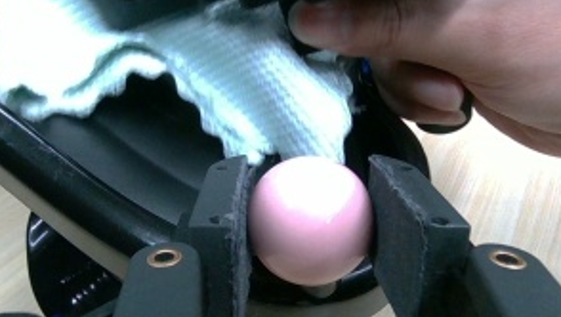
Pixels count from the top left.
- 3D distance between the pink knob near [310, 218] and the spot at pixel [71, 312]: 19.8 centimetres
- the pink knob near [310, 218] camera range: 8.0 centimetres
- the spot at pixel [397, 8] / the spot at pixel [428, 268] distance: 8.0 centimetres
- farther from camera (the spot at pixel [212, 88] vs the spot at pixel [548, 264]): the spot at pixel [548, 264]
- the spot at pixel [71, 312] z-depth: 22.1 centimetres
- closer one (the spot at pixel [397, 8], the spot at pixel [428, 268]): the spot at pixel [428, 268]
